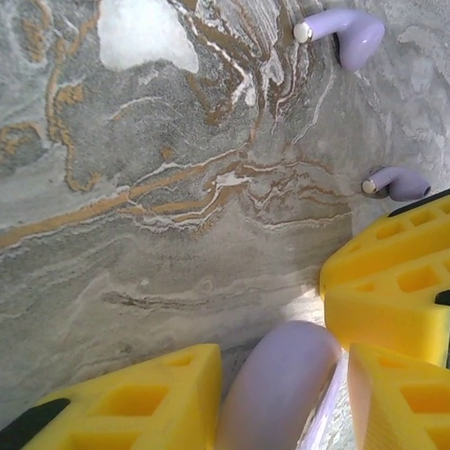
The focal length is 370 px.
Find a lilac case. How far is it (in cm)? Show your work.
Position in the image: (273, 399)
Endpoints: (239, 372), (311, 411)
Apparent size = sqrt((311 - 239)**2 + (411 - 372)**2) = 82 px
Physical size ~ 1.9 cm
Distance = focal length * physical size / apparent size = 370 * 1.9 / 82 = 8.6 cm
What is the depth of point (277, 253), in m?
0.111
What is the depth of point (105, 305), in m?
0.074
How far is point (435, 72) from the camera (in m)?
0.176
